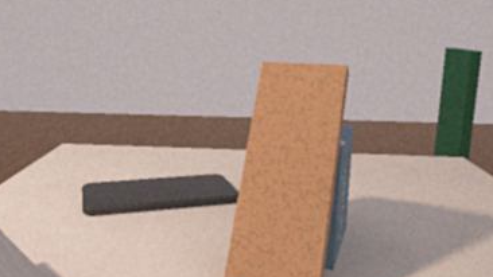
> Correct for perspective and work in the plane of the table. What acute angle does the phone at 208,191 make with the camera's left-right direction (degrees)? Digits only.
19
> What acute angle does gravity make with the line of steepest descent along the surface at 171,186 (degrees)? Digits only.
90
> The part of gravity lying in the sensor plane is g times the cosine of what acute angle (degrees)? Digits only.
14
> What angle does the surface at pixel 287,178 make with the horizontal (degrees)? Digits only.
61
